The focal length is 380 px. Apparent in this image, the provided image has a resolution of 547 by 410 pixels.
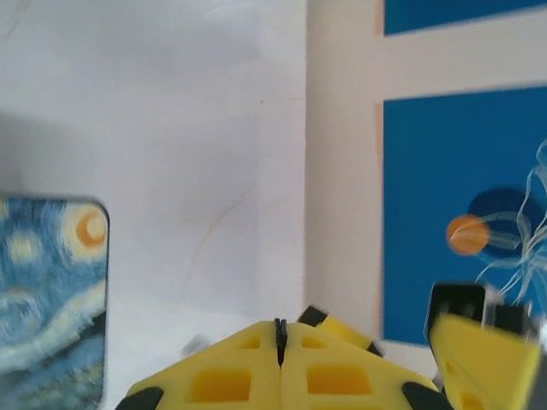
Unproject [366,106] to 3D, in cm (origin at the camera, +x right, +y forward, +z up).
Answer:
(16.4, 67.3, 17.4)

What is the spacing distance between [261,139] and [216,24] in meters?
0.16

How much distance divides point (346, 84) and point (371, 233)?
0.27 m

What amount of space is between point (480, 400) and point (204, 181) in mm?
338

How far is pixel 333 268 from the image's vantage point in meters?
0.70

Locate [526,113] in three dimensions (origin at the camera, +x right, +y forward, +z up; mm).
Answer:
(379, 565, 137)

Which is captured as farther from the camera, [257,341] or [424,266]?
[424,266]

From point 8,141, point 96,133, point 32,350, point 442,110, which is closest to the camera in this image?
point 32,350

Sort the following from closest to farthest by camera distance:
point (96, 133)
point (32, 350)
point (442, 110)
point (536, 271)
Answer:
1. point (32, 350)
2. point (96, 133)
3. point (536, 271)
4. point (442, 110)

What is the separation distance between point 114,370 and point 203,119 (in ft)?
0.85

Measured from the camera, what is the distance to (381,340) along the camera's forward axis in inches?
26.17

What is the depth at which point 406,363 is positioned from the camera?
0.65 meters

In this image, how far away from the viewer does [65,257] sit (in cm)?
20.1

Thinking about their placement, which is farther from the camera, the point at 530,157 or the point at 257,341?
the point at 530,157

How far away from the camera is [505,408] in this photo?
13.5cm

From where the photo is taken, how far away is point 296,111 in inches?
25.31

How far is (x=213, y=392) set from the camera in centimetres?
7.3

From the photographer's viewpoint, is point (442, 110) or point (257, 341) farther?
point (442, 110)

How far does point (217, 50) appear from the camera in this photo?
1.450 feet

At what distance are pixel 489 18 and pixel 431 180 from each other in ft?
0.87

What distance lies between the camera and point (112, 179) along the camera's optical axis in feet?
1.04

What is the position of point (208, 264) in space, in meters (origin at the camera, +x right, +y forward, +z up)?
(-0.074, 0.434, -0.067)

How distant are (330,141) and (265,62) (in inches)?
8.34
